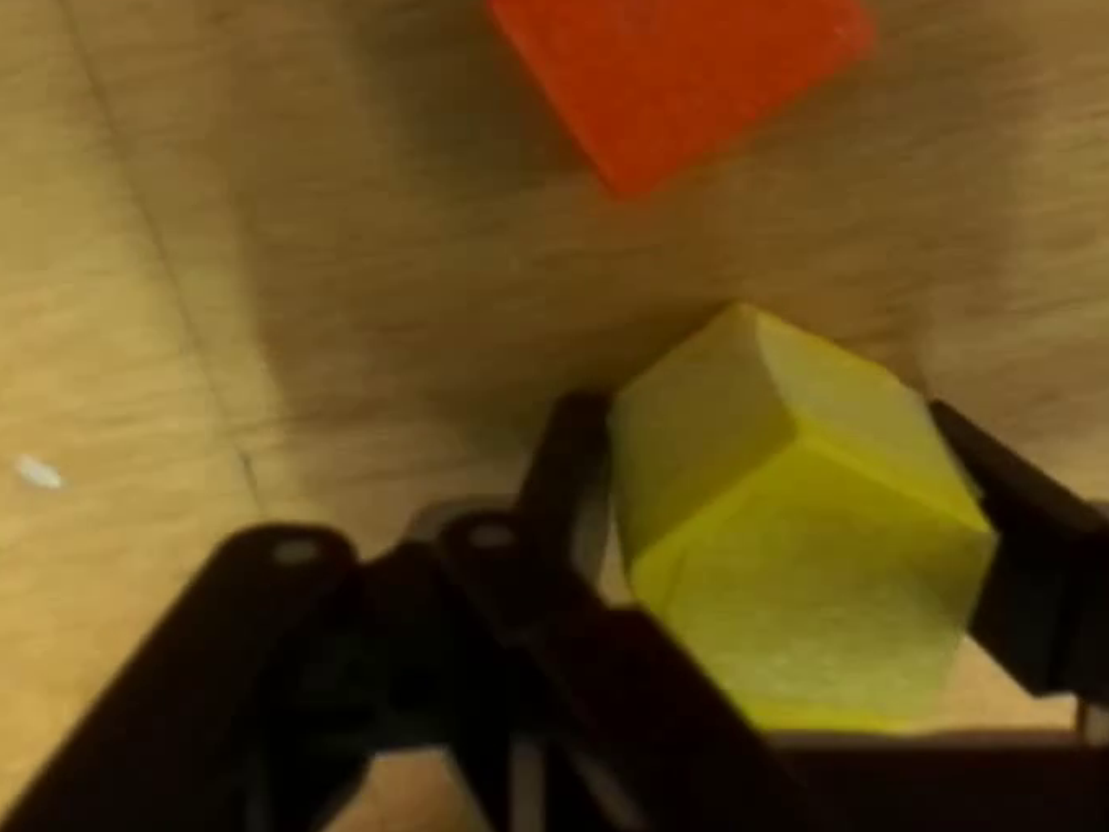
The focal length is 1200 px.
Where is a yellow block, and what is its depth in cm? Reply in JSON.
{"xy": [813, 567], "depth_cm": 12.8}
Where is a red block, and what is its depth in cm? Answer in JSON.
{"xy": [680, 10], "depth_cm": 12.3}
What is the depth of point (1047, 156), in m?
0.150
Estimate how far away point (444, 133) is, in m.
0.147
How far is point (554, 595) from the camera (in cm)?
11.0
